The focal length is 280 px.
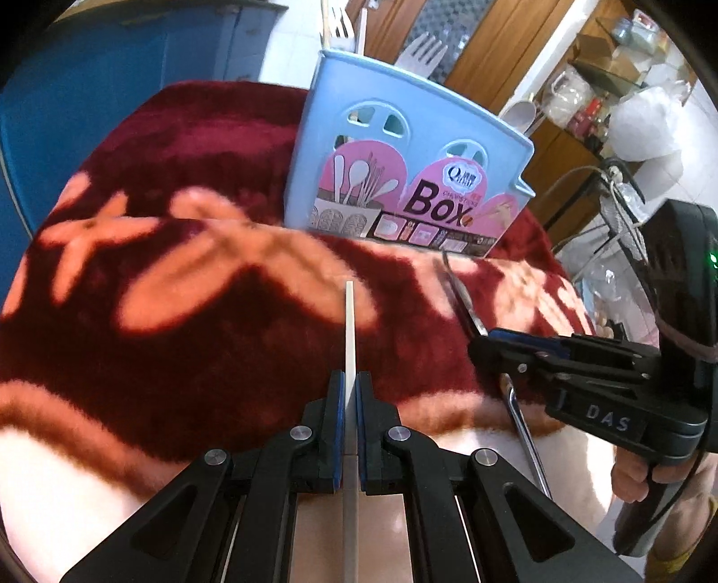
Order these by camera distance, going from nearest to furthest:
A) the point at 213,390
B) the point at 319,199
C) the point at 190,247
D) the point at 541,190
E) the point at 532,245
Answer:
the point at 213,390 → the point at 190,247 → the point at 319,199 → the point at 532,245 → the point at 541,190

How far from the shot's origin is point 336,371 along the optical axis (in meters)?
0.116

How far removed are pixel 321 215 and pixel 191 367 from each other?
0.116 m

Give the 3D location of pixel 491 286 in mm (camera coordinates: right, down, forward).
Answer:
(112, -17, 206)

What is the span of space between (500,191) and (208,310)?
20.0 centimetres

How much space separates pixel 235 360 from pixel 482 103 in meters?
1.478

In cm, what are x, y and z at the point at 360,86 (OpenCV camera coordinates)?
(0.4, -10.8, 10.4)

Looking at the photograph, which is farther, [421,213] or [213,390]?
[421,213]

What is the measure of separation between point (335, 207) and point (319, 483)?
0.484 ft

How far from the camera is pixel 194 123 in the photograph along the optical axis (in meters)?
0.196

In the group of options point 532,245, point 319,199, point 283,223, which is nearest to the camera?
point 319,199

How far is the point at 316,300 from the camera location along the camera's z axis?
5.60 inches

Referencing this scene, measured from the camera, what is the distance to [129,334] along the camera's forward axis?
0.097 m

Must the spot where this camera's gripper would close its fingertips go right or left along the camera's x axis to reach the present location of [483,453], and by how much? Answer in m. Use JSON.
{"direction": "right", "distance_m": 0.038}

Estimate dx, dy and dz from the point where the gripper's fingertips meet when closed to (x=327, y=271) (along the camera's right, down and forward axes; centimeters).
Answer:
(-1.4, -5.5, 2.5)

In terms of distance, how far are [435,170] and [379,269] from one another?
71 millimetres

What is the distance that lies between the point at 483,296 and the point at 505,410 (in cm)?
8.8

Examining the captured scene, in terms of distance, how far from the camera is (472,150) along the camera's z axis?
5.37 inches

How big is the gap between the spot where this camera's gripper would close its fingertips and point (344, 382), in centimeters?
2.0

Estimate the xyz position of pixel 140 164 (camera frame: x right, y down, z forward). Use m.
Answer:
(-0.173, -0.116, 0.154)

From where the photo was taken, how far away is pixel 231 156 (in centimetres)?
18.6

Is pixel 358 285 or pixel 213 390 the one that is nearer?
pixel 213 390

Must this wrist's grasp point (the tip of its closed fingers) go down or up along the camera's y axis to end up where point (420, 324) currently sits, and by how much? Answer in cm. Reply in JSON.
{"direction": "up", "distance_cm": 2.5}

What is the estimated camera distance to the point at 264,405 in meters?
0.107

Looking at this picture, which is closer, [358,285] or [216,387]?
[216,387]

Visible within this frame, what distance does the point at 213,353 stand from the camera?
0.110 m

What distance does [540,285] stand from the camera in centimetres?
24.1
